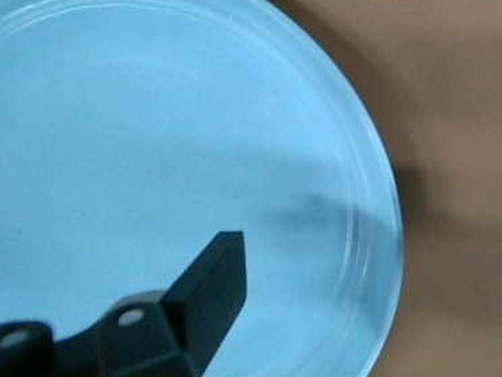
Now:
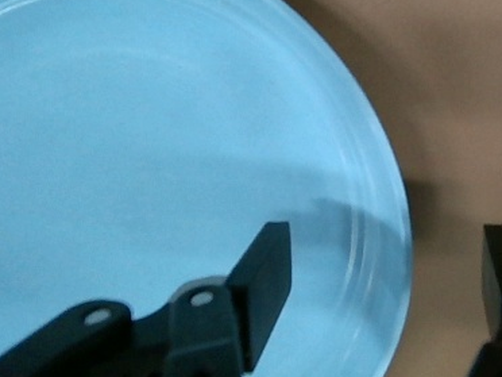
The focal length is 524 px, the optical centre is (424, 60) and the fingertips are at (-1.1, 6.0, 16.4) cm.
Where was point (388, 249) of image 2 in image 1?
[381, 243]
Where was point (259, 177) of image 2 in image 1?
[261, 178]
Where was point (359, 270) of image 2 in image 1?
[354, 263]
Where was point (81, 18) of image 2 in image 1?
[101, 30]
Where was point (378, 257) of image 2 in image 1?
[372, 250]
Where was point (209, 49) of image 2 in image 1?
[219, 61]
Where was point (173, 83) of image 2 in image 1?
[184, 90]
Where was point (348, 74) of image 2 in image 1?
[348, 86]
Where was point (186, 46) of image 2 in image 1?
[198, 58]
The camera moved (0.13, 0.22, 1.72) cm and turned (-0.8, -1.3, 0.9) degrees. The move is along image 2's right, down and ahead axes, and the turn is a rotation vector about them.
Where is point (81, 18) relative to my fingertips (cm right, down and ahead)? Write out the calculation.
Match in image 1: (101, 30)
Lens distortion: small
Without the rotation = (101, 30) rotated by (0.8, 1.3, -0.9) degrees = (116, 28)
Disparity in x = 116 - 81 = 35 px
Pixels from centre = 116 - 424 = -308 px
Depth = (focal length * move right - pixels from centre * move ahead) / disparity = (524 * 0.13 - (-308) * 1.72) / 35 = (68.12 - (-529.76)) / 35 = 597.88 / 35 = 17.1 cm
Right of the camera = (x - centre x) * depth / focal length = (81 - 424) * 17.1 / 524 = -11.2 cm
Down from the camera = (y - centre y) * depth / focal length = (18 - 60) * 17.1 / 524 = -1.4 cm
From the fingertips = (right, down, depth) - fingertips = (-11.2, -1.4, 17.1) - (-1.1, 6.0, 16.4) = (-10.1, -7.4, 0.7) cm
Between the fingers? no
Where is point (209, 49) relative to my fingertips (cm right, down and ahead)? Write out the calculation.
Match in image 1: (219, 61)
Lens distortion: small
Without the rotation = (219, 61) rotated by (0.8, 1.3, -0.9) degrees = (233, 57)
Disparity in x = 233 - 209 = 24 px
Pixels from centre = 233 - 424 = -191 px
Depth = (focal length * move right - pixels from centre * move ahead) / disparity = (524 * 0.13 - (-191) * 1.72) / 24 = (68.12 - (-328.52)) / 24 = 396.64 / 24 = 16.5 cm
Right of the camera = (x - centre x) * depth / focal length = (209 - 424) * 16.5 / 524 = -6.8 cm
Down from the camera = (y - centre y) * depth / focal length = (49 - 60) * 16.5 / 524 = -0.3 cm
From the fingertips = (right, down, depth) - fingertips = (-6.8, -0.3, 16.5) - (-1.1, 6.0, 16.4) = (-5.7, -6.3, 0.1) cm
Between the fingers? no
